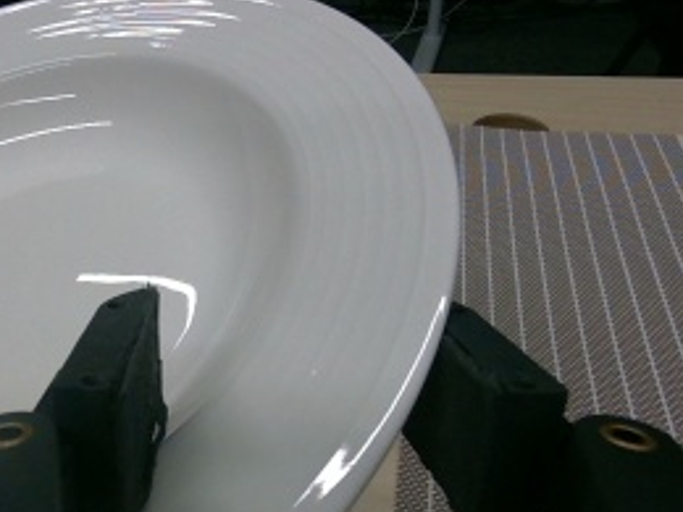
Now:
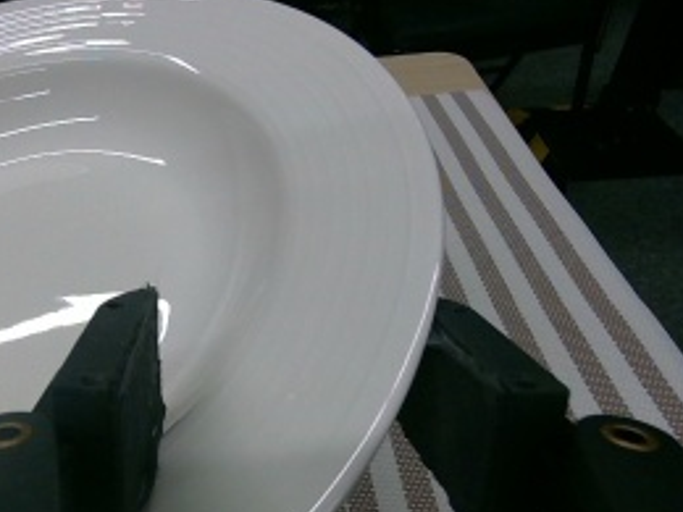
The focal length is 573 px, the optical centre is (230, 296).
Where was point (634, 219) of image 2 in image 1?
out of view
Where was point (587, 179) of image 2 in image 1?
out of view
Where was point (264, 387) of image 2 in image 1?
moved
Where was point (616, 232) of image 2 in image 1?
out of view
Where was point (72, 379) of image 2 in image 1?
on the gripper
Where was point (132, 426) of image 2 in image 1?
on the gripper
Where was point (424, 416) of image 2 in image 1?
on the gripper
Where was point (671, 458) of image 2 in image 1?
on the gripper
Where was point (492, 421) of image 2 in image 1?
on the gripper
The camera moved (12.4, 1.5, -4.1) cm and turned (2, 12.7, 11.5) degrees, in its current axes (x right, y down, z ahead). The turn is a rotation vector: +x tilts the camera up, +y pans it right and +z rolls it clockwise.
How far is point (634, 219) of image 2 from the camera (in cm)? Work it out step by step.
In image 1: out of view, so can't triangulate
Estimated depth ≈ 130.4 cm
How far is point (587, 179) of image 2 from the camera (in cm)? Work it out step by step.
In image 1: out of view, so can't triangulate
Estimated depth ≈ 139.4 cm
